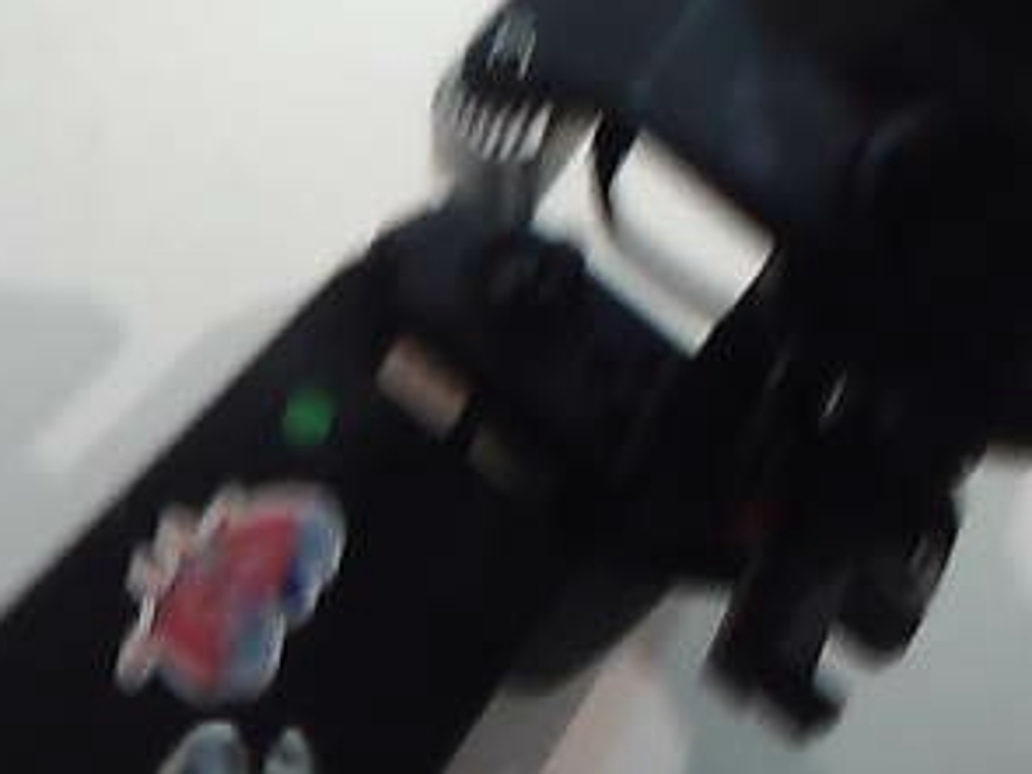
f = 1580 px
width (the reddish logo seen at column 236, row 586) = 3.6 cm
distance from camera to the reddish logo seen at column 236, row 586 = 30.8 cm
